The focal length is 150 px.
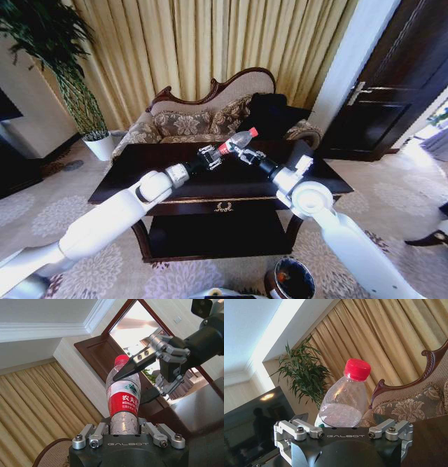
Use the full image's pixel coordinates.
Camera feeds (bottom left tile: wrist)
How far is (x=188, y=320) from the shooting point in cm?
210.7

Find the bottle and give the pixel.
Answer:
[123,402]

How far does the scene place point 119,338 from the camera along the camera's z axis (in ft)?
9.189

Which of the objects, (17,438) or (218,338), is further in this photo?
(17,438)

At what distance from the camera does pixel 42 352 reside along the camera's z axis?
2.324m

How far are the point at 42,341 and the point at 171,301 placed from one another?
191.7 cm

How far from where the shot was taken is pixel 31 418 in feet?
7.199

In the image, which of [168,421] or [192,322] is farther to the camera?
[192,322]

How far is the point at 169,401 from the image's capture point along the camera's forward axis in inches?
107.68

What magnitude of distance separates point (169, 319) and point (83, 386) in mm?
1689

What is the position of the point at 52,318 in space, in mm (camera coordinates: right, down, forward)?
(-872, -950, 2217)

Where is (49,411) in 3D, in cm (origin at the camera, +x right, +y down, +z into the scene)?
(-100.4, 46.7, 242.3)

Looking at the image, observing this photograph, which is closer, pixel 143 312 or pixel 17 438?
pixel 17 438

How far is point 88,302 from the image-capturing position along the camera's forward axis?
2.456 metres

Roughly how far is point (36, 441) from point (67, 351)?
140.1 cm

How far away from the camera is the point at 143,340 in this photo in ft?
8.510

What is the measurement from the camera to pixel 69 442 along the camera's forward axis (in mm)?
1709

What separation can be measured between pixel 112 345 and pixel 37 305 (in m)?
1.305
